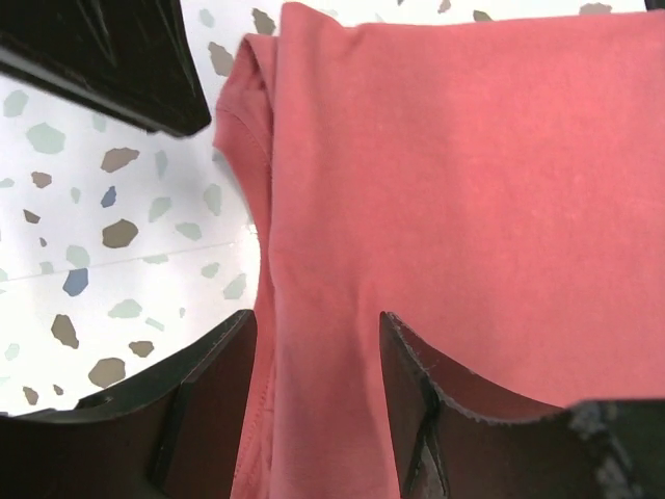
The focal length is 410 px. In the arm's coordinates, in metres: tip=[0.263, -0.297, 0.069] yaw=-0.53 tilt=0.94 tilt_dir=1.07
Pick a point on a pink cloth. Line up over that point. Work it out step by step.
Pink cloth: pixel (460, 179)
Where the gripper would land: (322, 313)
Error right in the picture ≈ 0.064 m
Error up in the picture ≈ 0.062 m
Picture right, in the arm's axes = (cos(yaw), sin(yaw)) = (cos(-0.53), sin(-0.53)) = (0.863, -0.506)
Picture up, in the arm's axes = (-sin(yaw), cos(yaw)) = (0.506, 0.863)
Move = error right × picture right + error up × picture up = 0.064 × (0.863, -0.506) + 0.062 × (0.506, 0.863) = (0.087, 0.021) m
Target = tip + move = (0.263, -0.297) + (0.087, 0.021) = (0.350, -0.276) m
Length of the move = √(0.087² + 0.021²) = 0.089 m
Lined up before the move (within 0.02 m)? 0.089 ≥ 0.02, so no
